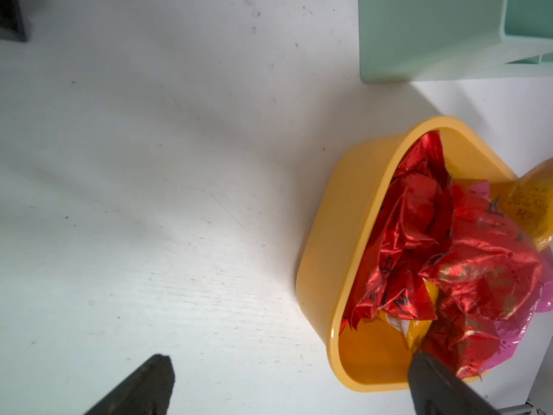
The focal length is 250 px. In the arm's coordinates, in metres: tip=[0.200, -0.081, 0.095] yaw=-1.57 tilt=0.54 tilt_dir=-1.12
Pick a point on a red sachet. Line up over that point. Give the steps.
Red sachet: pixel (408, 241)
Where the gripper would land: (233, 273)
Gap right in the picture ≈ 0.072 m
Gap up in the picture ≈ 0.031 m
Picture right, in the arm's axes = (cos(yaw), sin(yaw)) = (cos(-1.57), sin(-1.57)) = (0.001, -1.000)
Picture up, in the arm's axes = (-sin(yaw), cos(yaw)) = (1.000, 0.001)
Move = gap right × picture right + gap up × picture up = 0.072 × (0.001, -1.000) + 0.031 × (1.000, 0.001) = (0.031, -0.072) m
Target = tip + move = (0.200, -0.081) + (0.031, -0.072) = (0.231, -0.153) m
Length of the move = √(0.031² + (-0.072)²) = 0.078 m
Lined up before moving (within 0.02 m)? 0.078 ≥ 0.02, so no
